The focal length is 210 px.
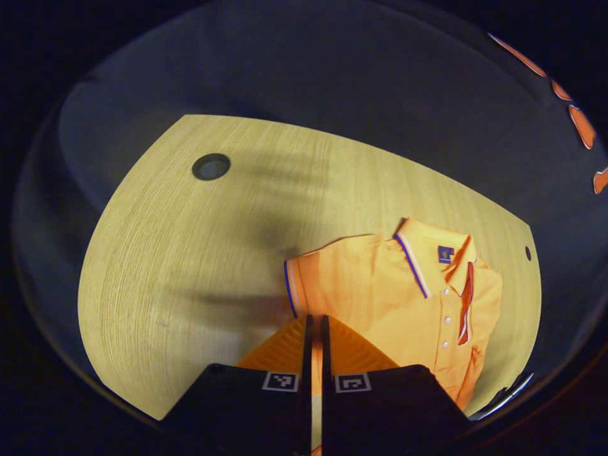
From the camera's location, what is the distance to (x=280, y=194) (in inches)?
10.40

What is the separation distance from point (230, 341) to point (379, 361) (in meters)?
0.159

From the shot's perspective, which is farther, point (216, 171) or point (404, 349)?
point (216, 171)

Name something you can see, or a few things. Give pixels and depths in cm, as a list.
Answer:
- sleeve (297, 285): 15.5 cm
- table (196, 253): 20.7 cm

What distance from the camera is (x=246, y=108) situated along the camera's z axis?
299 millimetres

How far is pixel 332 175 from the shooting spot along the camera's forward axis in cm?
29.7

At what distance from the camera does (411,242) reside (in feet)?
0.832

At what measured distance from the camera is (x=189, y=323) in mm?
167

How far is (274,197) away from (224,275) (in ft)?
0.414

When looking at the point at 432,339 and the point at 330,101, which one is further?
the point at 330,101

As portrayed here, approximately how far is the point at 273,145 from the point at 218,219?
16.5cm

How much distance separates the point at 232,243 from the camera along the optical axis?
0.221 metres

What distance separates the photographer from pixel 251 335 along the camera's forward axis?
177mm

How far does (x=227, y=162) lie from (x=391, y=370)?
31.7 centimetres

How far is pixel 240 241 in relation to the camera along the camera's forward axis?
224 millimetres

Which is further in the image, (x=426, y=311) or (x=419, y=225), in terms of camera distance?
(x=419, y=225)

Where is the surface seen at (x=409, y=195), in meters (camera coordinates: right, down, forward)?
(0.179, -0.065, 0.309)

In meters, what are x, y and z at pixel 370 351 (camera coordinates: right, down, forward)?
(0.035, 0.077, 0.087)
